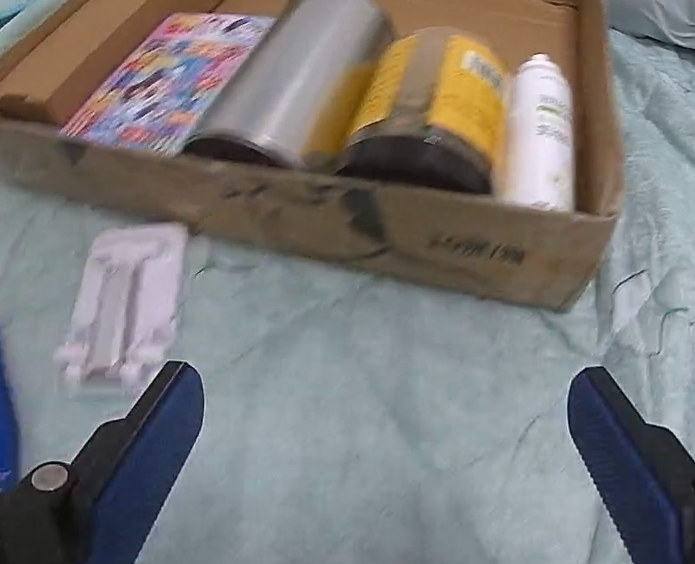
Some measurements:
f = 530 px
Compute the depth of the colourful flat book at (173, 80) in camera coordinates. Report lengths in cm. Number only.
35.6
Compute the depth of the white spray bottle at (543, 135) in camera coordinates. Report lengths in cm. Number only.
27.5
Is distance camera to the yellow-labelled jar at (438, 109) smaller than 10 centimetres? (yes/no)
no
